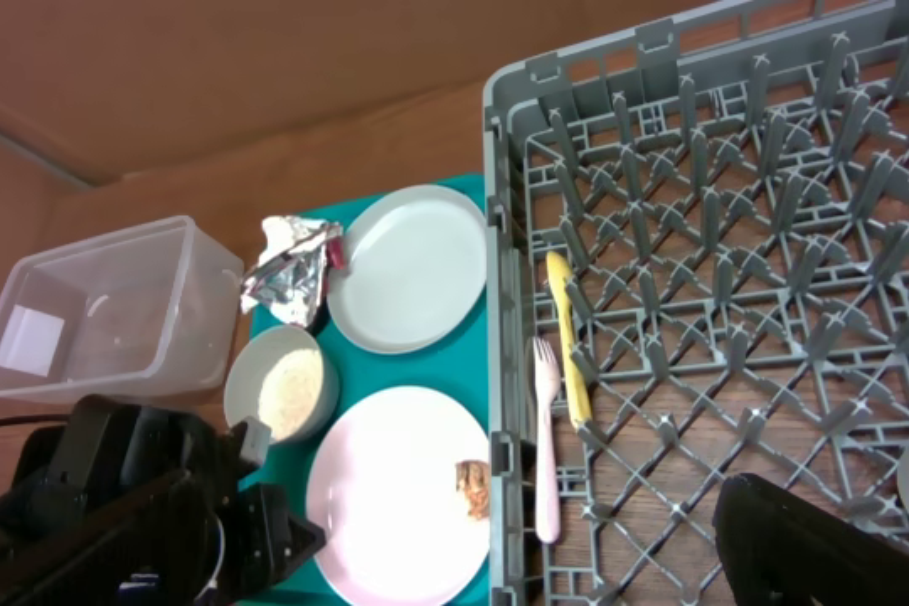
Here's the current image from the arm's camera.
From the viewpoint of this photo, the white fork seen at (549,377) is 0.44 metres away.
Compared with the fingertips, the yellow utensil sits off to the side by 0.08 metres right.
In the gripper's forward direction, the gap from the tips to the yellow utensil measures 0.36 metres.
